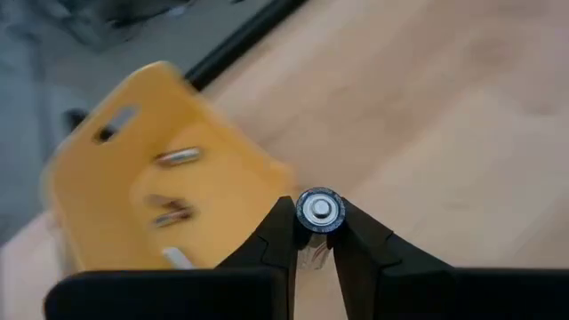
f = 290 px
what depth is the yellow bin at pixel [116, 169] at Approx. 27.0 cm.
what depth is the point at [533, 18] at Approx. 22.3 cm.
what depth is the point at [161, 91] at Approx. 25.8 cm.
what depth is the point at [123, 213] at Approx. 26.9 cm.
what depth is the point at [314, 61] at Approx. 28.5 cm.
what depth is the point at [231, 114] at Approx. 29.8 cm.
